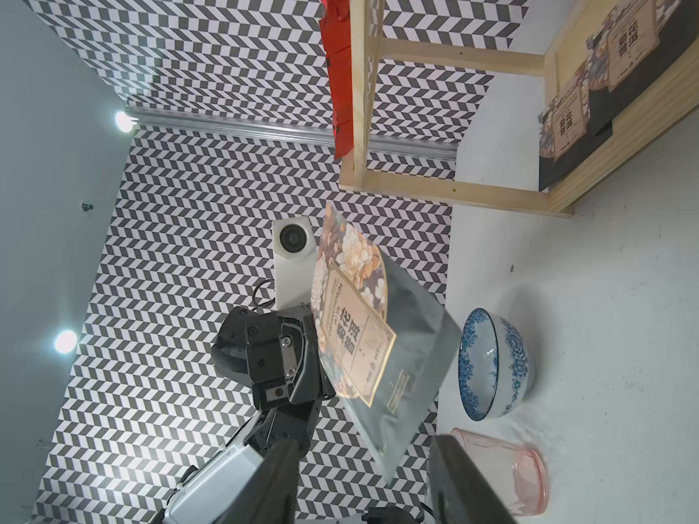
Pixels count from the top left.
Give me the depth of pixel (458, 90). 26.1 inches.
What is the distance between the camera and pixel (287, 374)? 9.3 inches.
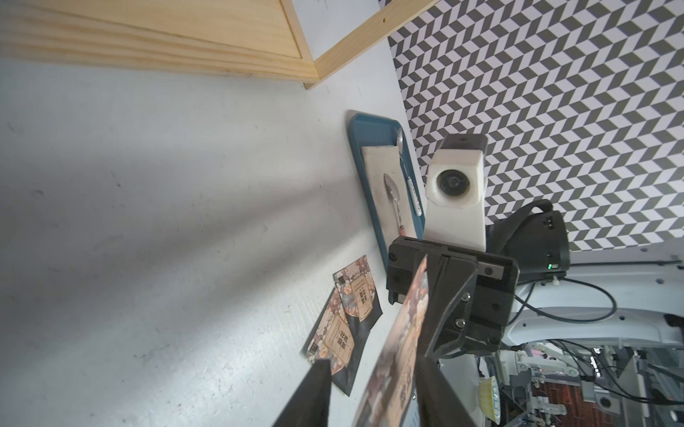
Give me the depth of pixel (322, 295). 10.9 inches.
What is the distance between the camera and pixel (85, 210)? 5.2 inches.
